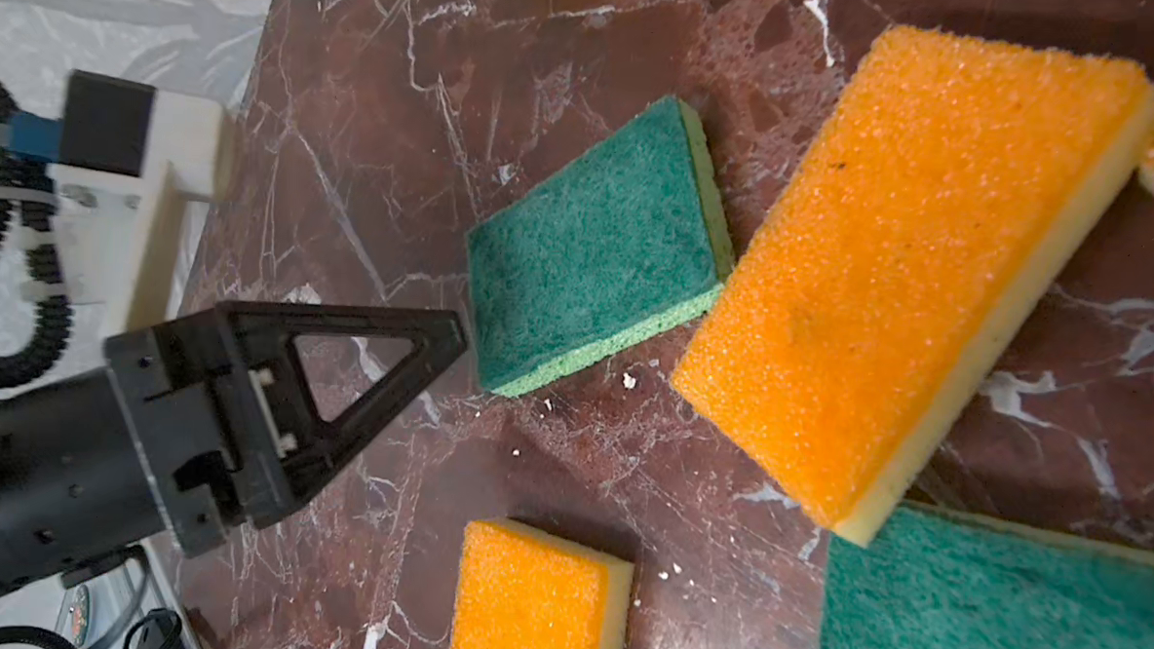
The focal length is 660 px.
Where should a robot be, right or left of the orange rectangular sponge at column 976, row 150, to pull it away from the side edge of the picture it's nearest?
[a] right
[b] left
[b]
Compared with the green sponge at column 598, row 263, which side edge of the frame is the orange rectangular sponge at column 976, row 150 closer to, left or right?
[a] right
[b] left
[a]
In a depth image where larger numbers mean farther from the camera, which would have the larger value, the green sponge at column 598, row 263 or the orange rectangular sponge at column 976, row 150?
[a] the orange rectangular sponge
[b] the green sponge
[b]
